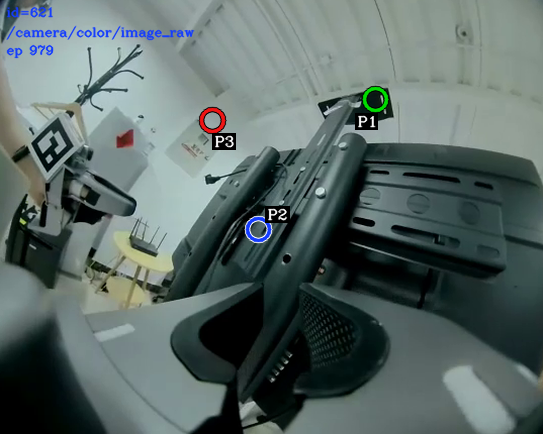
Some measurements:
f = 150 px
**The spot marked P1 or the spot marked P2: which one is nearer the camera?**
spot marked P2

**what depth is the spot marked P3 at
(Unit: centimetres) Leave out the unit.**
174.4

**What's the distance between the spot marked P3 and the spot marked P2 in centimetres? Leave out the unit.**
209.4

